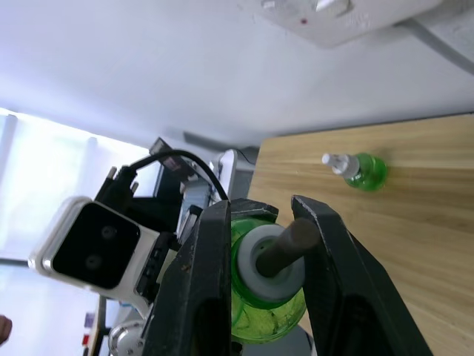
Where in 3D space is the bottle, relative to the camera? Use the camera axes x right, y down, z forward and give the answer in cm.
(15.6, -1.2, 35.7)
